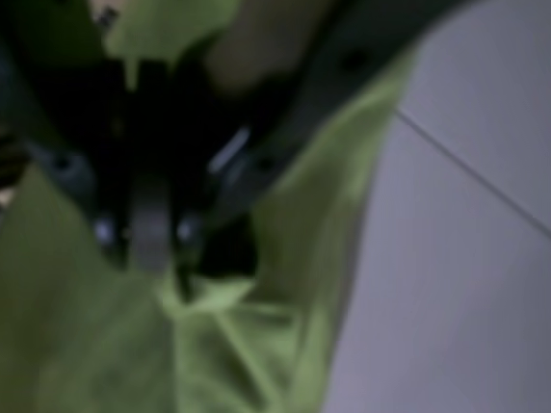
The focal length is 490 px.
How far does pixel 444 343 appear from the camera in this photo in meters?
0.24

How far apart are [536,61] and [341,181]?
3.26 inches

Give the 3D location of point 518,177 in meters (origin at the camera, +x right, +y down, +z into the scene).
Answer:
(0.093, -0.012, 0.228)

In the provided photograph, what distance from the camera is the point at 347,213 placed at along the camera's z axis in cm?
22.2

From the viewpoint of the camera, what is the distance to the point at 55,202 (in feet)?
0.71

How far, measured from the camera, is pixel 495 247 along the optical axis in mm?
232

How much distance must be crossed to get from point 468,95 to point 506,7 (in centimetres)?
3.4

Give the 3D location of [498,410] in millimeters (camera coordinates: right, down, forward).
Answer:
(88, 84, 241)

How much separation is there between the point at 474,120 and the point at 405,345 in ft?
0.32

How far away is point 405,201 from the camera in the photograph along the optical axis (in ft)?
0.75

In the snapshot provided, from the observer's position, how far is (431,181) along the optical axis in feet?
0.75

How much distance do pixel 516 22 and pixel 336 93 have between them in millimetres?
182

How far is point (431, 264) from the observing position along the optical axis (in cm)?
23.3

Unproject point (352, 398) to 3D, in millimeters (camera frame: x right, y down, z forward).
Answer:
(32, 85, 240)

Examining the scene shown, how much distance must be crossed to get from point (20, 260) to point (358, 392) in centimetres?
16.4

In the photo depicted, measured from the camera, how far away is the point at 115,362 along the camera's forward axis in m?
0.23

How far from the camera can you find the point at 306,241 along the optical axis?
7.99 inches

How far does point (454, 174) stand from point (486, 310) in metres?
0.06
